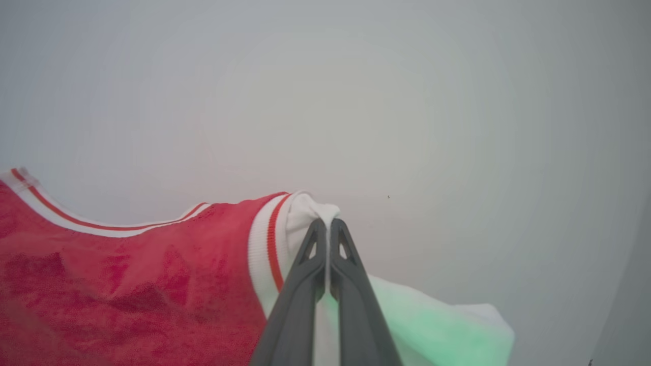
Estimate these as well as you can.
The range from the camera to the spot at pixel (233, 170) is thirty-one centimetres.
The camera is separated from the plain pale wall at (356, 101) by twenty-nine centimetres.
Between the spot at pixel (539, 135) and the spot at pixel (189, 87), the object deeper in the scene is the spot at pixel (189, 87).
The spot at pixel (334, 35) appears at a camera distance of twenty-nine centimetres.
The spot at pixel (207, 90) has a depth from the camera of thirty-one centimetres.
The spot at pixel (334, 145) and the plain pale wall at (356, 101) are six centimetres apart.
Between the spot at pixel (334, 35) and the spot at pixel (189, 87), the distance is nineteen centimetres.
